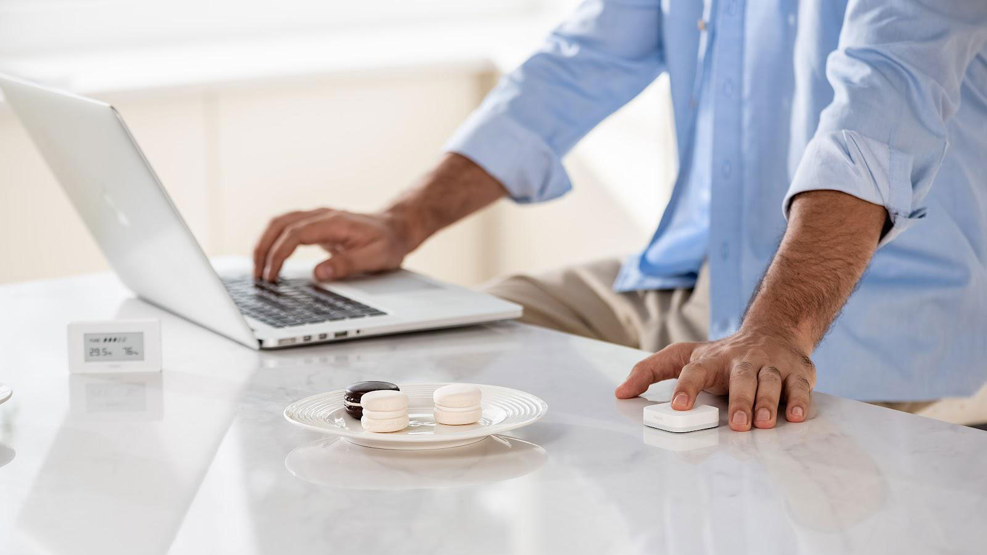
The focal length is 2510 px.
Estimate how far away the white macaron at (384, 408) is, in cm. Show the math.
Opposite edges: (360, 418), (409, 418)
True size: about 3.1 cm
Apparent size = 409 - 360 = 49 px
Depth = focal length * true size / apparent size = 2510 * 3.1 / 49 = 158.8 cm
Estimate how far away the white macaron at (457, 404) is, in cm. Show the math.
Opposite edges: (433, 403), (481, 403)
True size: about 3.1 cm
Apparent size = 481 - 433 = 48 px
Depth = focal length * true size / apparent size = 2510 * 3.1 / 48 = 162.1 cm
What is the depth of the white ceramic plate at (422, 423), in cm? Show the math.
Opposite edges: (284, 414), (545, 414)
True size: about 17.1 cm
Apparent size = 545 - 284 = 261 px
Depth = focal length * true size / apparent size = 2510 * 17.1 / 261 = 164.4 cm
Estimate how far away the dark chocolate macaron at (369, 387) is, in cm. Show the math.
Opposite edges: (348, 414), (393, 383)
True size: about 3.6 cm
Apparent size = sqrt((393 - 348)^2 + (414 - 383)^2) = 55 px
Depth = focal length * true size / apparent size = 2510 * 3.6 / 55 = 164.3 cm
